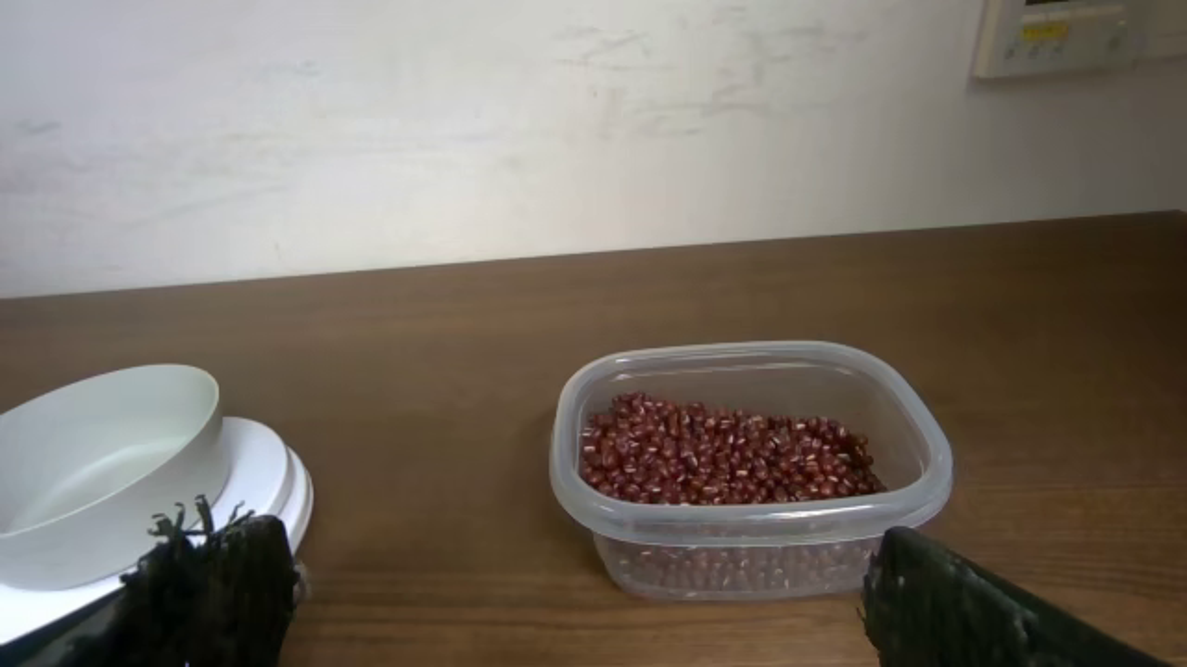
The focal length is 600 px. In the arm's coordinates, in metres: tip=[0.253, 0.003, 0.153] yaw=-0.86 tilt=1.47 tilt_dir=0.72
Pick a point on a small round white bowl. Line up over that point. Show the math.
Small round white bowl: at (114, 453)
Spot straight below the gripper: below the picture
Gap right in the picture: about -0.275 m
Gap up in the picture: about 0.182 m
Picture right, in the arm's axes = (cos(yaw), sin(yaw)) = (cos(-0.86), sin(-0.86)) = (0.652, -0.758)
Picture up, in the arm's axes = (-sin(yaw), cos(yaw)) = (0.758, 0.652)
Move = gap right * picture right + gap up * picture up = -0.275 * (0.652, -0.758) + 0.182 * (0.758, 0.652) = (-0.041, 0.327) m
New position = tip + move = (0.253, 0.003) + (-0.041, 0.327) = (0.212, 0.330) m
Distance to move = sqrt((-0.041)^2 + 0.327^2) = 0.330 m
Lined up before the move (within 0.02 m)? 0.330 >= 0.02, so no
